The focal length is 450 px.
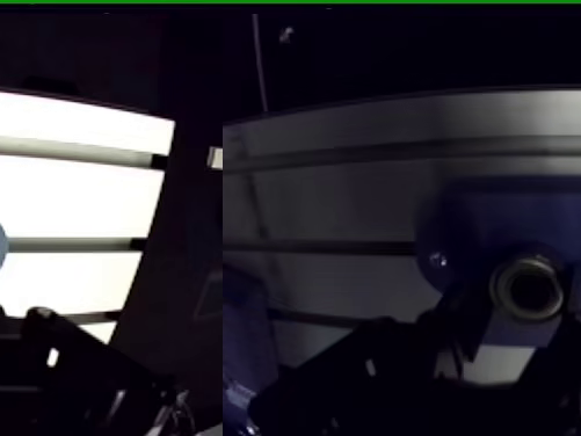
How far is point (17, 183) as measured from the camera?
19.5 centimetres

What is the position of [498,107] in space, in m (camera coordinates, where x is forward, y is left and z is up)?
(0.139, -0.072, 0.039)

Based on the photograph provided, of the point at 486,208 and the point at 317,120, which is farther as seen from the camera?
the point at 317,120

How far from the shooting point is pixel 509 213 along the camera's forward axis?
141 mm

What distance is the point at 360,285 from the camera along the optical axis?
7.49 inches

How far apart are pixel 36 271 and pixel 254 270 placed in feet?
0.40

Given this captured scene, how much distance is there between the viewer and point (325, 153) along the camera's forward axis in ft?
0.59

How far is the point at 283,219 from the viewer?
19.6cm

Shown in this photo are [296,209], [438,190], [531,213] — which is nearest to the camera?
[531,213]

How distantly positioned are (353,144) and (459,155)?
0.04 m

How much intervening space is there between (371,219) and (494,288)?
57 mm

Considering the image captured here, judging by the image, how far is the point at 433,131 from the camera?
0.509 feet

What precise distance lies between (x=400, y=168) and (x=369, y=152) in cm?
1.4

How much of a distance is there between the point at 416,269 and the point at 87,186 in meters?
0.16

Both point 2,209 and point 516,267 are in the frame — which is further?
point 2,209

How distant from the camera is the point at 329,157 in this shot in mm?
179

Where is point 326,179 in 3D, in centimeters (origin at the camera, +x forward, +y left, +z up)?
(18.2, -1.5, 1.6)

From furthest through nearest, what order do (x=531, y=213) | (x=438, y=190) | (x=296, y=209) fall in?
(x=296, y=209) → (x=438, y=190) → (x=531, y=213)

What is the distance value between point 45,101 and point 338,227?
0.500 feet

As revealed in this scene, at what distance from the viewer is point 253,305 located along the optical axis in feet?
0.73

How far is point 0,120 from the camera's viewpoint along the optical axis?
17.9 cm

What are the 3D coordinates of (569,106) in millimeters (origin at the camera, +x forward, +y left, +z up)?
(126, -94, 39)

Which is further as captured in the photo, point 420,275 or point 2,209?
point 2,209
